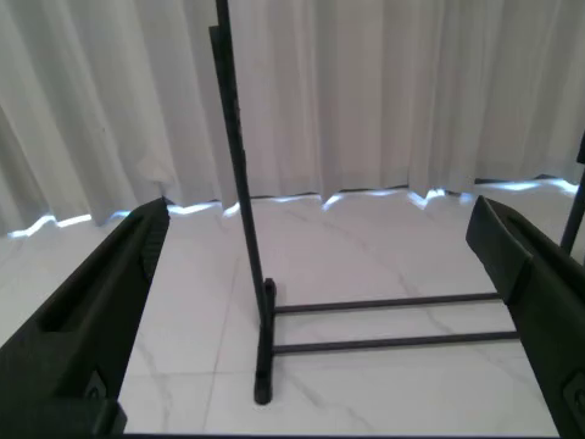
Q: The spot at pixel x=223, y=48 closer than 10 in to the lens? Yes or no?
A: no
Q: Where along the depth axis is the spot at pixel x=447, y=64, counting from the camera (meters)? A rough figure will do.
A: about 1.44 m
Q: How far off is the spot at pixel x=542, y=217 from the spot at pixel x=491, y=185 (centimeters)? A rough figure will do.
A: about 27 cm
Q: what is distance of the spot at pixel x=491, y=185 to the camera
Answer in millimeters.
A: about 1676 mm
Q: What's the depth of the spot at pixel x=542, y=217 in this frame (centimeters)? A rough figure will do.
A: about 146 cm
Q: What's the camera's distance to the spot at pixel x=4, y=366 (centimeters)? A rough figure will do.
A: about 12 cm
